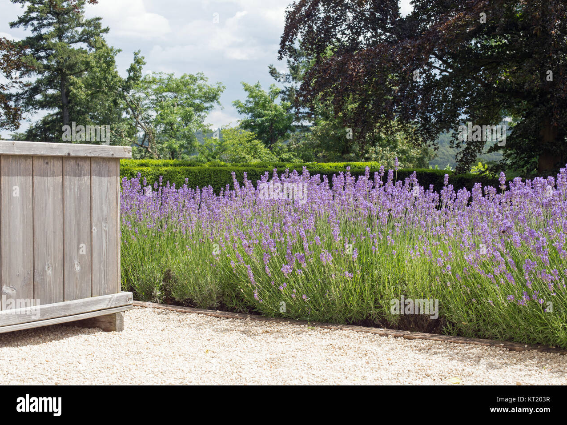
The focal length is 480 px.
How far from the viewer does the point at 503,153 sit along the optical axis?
11.9m

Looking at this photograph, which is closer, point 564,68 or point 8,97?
point 564,68

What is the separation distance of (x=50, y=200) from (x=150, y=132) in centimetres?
2589

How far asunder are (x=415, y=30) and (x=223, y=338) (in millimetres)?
10145

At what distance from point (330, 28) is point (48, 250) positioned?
1145cm

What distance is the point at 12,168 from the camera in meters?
3.10

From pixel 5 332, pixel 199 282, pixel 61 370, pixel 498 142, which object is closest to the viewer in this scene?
pixel 61 370

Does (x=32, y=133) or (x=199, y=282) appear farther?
(x=32, y=133)

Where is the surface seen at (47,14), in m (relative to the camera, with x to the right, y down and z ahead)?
(-13.92, -11.73, 28.37)

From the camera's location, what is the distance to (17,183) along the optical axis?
3.12m

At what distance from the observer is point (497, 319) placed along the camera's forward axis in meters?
3.18

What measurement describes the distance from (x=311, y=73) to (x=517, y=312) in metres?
9.67

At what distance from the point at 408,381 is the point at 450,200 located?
233 cm

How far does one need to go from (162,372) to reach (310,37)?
1191 cm

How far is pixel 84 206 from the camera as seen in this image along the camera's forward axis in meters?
3.42

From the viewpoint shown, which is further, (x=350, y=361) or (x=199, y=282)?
(x=199, y=282)

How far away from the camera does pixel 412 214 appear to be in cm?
419

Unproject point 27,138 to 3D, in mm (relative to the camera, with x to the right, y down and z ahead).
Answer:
(-15023, -4376, 28212)

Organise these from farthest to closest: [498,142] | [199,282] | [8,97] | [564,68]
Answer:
1. [8,97]
2. [498,142]
3. [564,68]
4. [199,282]

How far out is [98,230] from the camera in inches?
138

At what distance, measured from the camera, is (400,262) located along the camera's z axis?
365 centimetres

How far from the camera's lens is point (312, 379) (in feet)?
8.41

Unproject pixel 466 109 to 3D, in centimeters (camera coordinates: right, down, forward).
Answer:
(431, -243, 1129)
